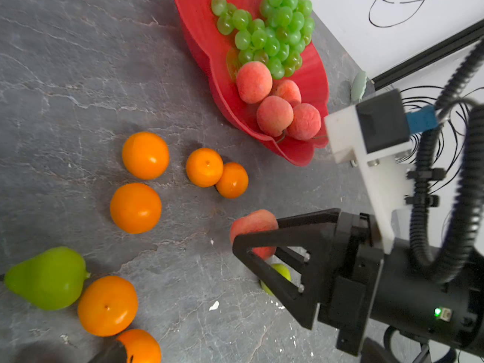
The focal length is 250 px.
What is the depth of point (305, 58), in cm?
36.7
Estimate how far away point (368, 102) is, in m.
0.154
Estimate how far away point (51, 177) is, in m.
0.158
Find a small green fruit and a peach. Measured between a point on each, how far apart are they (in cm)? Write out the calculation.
Small green fruit: at (46, 278), depth ~ 12.7 cm
Peach: at (253, 76), depth ~ 27.4 cm
Gap in the image plane ~ 20.0 cm
Depth gap = 27.4 - 12.7 = 14.7 cm
Total distance = sqrt(gap in the image plane**2 + depth gap**2) = sqrt(20.0**2 + 14.7**2) = 24.8 cm
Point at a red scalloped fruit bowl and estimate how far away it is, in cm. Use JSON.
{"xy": [196, 13], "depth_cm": 25.6}
